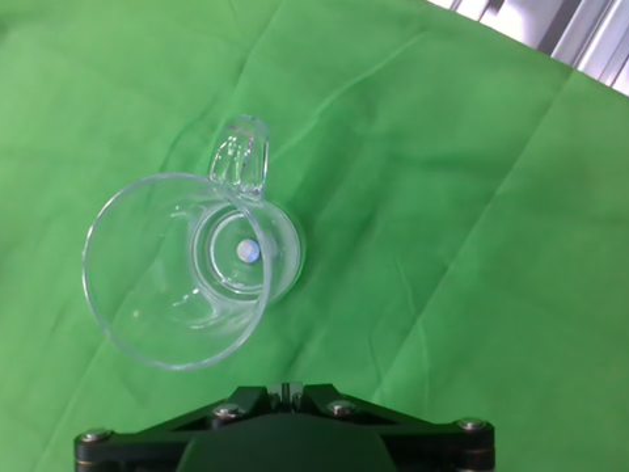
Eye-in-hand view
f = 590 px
Question: What's the depth of the point at column 75, row 64 in this frame?
(a) 225 mm (b) 409 mm
Answer: (b)

Question: depth from camera for the point at column 262, row 47
(a) 811 mm (b) 387 mm (c) 1699 mm
Answer: (b)

Question: If you stretched a string from the point at column 214, row 282 straight to the point at column 431, row 420, how long would it be?
(a) 168 mm (b) 276 mm (c) 102 mm (d) 453 mm
Answer: (a)

Question: Camera distance of the point at column 264, row 66?
(a) 202 mm (b) 387 mm
Answer: (b)

Question: How far is the point at column 30, row 357 from where the picture was taken?
(a) 117 mm (b) 61 mm (c) 224 mm (d) 427 mm
Answer: (d)

Question: I want to know how far the point at column 30, row 357 is from the point at column 198, row 373.
(a) 209 mm (b) 340 mm (c) 128 mm
Answer: (c)

Question: distance from camera to the point at column 214, row 282?
(a) 400 mm (b) 926 mm (c) 609 mm
Answer: (a)

Question: Could you estimate how far the point at column 431, row 420 is from the camera?
(a) 1385 mm (b) 383 mm (c) 729 mm
Answer: (b)

